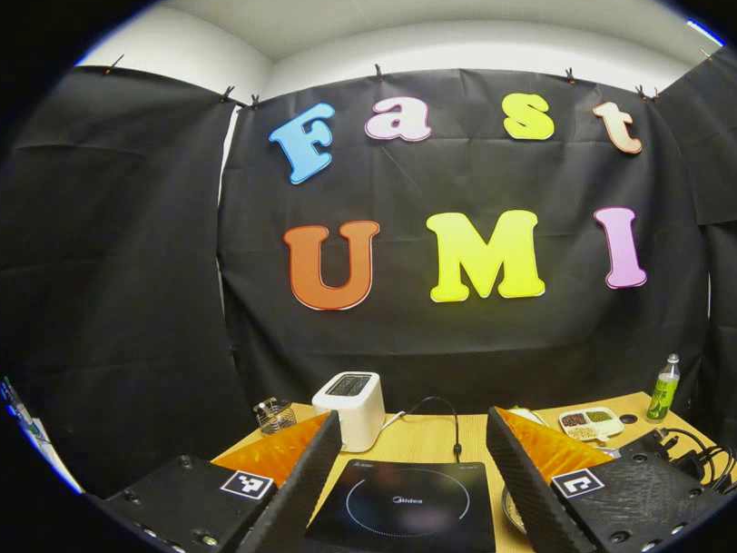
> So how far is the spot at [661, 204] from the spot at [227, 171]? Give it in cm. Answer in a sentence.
Measured in 3D, the distance from the spot at [661, 204] to the spot at [227, 171] is 156.7 centimetres.
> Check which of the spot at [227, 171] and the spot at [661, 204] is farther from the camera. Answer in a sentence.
Of the spot at [227, 171] and the spot at [661, 204], the one sitting further away is the spot at [227, 171].
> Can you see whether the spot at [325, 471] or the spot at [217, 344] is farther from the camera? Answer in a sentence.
Between the spot at [325, 471] and the spot at [217, 344], the object deeper in the scene is the spot at [217, 344].
